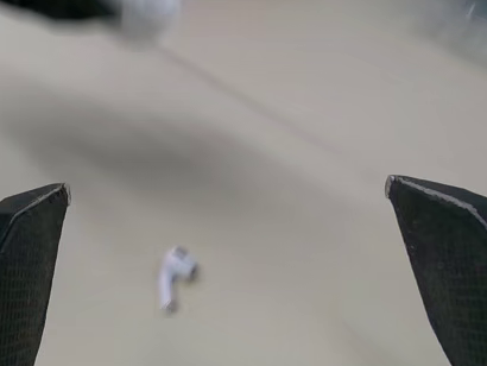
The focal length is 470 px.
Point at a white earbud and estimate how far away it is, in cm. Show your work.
Pixel: (178, 265)
Endpoints: (159, 299), (187, 255)
Apparent size = sqrt((187 - 159)^2 + (299 - 255)^2) = 52 px
Physical size ≈ 2.8 cm
Distance = focal length * physical size / apparent size = 470 * 2.8 / 52 = 25.3 cm
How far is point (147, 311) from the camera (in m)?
0.23
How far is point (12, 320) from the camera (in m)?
0.07
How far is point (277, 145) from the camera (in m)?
0.31
